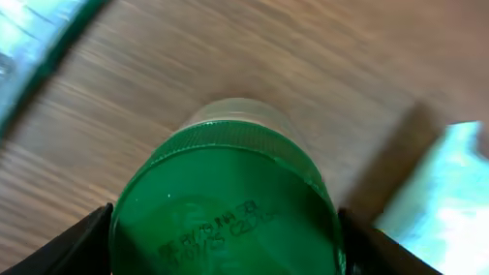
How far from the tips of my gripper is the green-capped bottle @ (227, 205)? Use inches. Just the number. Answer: 0.7
